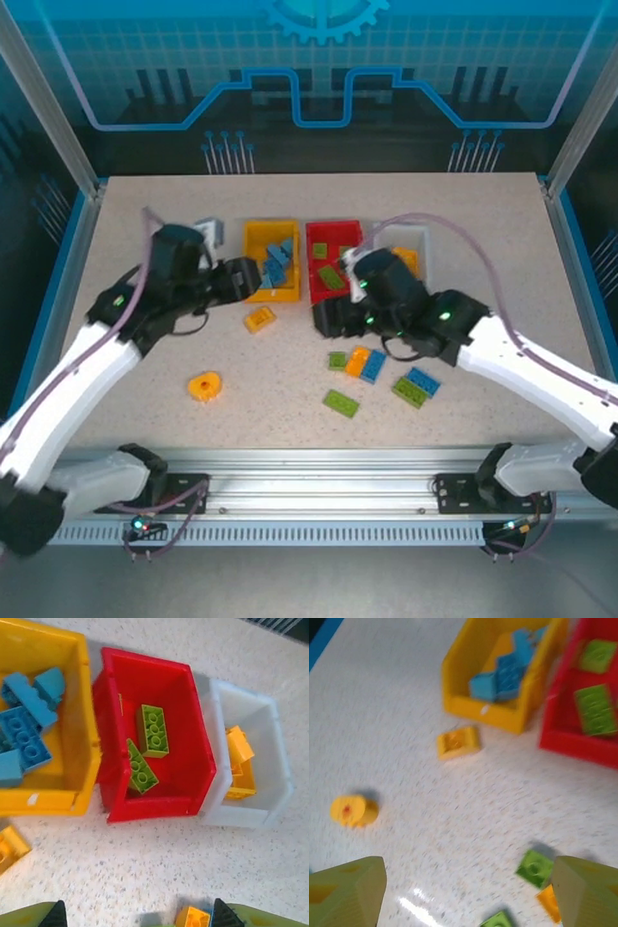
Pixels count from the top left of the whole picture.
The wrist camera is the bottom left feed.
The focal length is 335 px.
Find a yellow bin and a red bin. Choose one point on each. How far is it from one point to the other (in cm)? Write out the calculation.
Yellow bin: pixel (24, 802), depth ≈ 30.3 cm
Red bin: pixel (157, 806), depth ≈ 37.1 cm
Offset in the image plane ≈ 12.5 cm
Depth offset = 37.1 - 30.3 = 6.8 cm
Total distance = √(offset in the image plane² + depth offset²) = √(12.5² + 6.8²) = 14.2 cm
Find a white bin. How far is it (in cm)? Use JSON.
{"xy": [239, 816], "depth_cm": 43.1}
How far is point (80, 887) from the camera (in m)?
0.345
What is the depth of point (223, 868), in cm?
44.5
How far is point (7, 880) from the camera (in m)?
0.313
